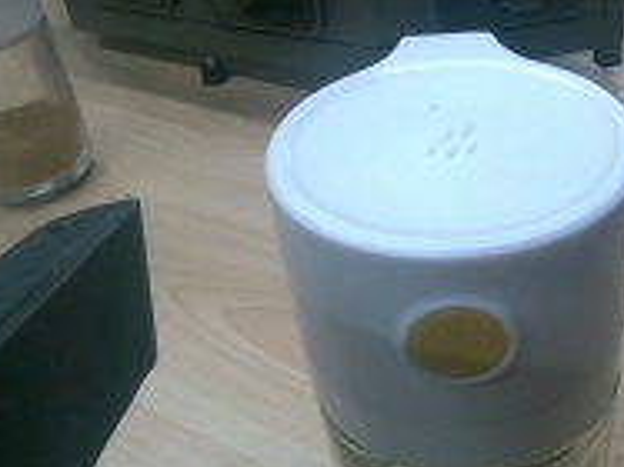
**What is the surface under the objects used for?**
It is a tabletop or counter used for setting things on.

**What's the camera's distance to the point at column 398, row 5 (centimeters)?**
The distance from the camera to the point at column 398, row 5 is 34 centimeters.

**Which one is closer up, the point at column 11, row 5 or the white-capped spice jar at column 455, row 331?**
Between the point at column 11, row 5 and the white-capped spice jar at column 455, row 331, the lens is nearest to the white-capped spice jar at column 455, row 331.

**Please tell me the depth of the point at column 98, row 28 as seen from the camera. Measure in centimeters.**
The point at column 98, row 28 has a depth from the camera of 51 centimeters.

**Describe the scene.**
A container with a white lid stands on a light wood-grain surface, with a round yellowish-brown window on its side. A dark gripper-like part reaches in from the lower left, and a glass jar holding brown powder sits behind it. A dark object with small feet runs along the back.

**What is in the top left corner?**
A glass jar of brown powder

